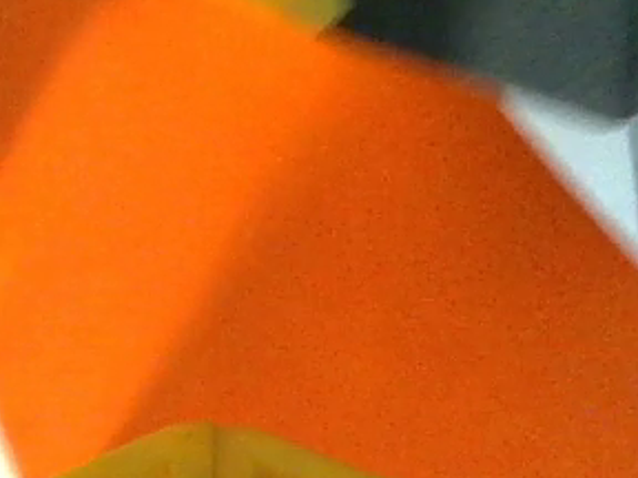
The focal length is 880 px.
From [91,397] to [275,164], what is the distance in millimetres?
46

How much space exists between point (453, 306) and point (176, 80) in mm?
56

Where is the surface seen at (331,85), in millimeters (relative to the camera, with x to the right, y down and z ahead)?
(2, -26, 145)

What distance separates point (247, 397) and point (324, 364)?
1.3 cm

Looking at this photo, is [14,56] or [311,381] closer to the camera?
[14,56]

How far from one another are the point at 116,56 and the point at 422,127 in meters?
0.058

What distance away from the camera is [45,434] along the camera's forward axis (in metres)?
0.114

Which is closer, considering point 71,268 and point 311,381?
point 71,268

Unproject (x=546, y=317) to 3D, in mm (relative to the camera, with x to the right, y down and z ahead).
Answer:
(34, 12, 141)

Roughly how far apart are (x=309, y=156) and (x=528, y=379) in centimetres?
4.7

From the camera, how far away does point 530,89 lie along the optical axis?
101 millimetres

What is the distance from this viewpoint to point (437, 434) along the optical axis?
133 millimetres

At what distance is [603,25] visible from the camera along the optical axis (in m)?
0.099

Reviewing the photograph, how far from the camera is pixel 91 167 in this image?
116mm

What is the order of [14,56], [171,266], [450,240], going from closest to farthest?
[14,56]
[171,266]
[450,240]

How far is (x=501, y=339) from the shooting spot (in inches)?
5.51

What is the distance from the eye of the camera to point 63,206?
114 millimetres

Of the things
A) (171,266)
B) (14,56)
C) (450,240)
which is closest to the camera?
(14,56)

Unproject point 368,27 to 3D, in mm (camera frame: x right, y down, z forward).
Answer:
(5, -23, 96)

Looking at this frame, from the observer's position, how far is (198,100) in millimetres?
128

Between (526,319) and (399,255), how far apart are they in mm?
21

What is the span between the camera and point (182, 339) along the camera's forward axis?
5.08 inches

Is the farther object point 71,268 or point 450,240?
point 450,240
